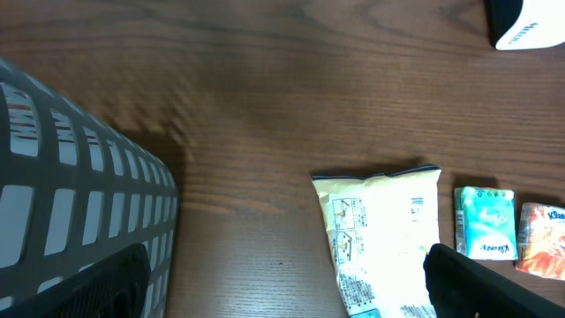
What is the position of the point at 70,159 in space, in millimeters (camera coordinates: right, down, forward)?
(-100, 0, 132)

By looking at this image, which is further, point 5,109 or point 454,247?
point 454,247

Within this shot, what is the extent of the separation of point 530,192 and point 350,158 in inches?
8.35

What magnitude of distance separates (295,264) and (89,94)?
12.38 inches

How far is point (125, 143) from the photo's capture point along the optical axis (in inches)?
7.93

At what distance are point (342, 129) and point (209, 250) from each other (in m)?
0.204

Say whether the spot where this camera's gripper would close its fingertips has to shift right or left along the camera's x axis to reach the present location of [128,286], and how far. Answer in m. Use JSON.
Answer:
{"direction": "left", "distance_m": 0.047}

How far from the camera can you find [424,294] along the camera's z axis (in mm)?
290

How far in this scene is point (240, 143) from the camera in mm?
334

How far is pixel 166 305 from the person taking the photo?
0.308 meters

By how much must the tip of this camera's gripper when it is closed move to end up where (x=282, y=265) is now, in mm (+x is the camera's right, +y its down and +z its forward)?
(-1, 82, 219)

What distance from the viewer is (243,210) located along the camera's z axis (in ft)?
1.059

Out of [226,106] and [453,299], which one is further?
[226,106]

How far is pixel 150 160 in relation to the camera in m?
0.252

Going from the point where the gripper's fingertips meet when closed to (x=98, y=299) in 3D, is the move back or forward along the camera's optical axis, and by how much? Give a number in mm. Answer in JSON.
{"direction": "back", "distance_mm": 20}

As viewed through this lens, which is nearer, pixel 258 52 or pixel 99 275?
pixel 99 275

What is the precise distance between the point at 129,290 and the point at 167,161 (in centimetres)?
26.0

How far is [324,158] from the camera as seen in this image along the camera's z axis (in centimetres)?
33.2

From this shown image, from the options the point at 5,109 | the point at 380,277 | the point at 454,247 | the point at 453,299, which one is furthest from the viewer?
the point at 454,247

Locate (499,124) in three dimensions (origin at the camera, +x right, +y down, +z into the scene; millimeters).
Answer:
(257, -41, 339)

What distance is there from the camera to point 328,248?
0.317m

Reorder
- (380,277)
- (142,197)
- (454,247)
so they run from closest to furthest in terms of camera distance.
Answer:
(142,197) < (380,277) < (454,247)

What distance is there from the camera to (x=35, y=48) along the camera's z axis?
35.0 cm

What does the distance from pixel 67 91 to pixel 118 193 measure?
0.254m

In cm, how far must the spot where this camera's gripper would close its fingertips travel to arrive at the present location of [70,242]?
10.4

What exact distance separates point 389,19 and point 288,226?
0.929 ft

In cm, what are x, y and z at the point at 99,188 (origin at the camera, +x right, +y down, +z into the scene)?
(-10.0, 1.6, 15.3)
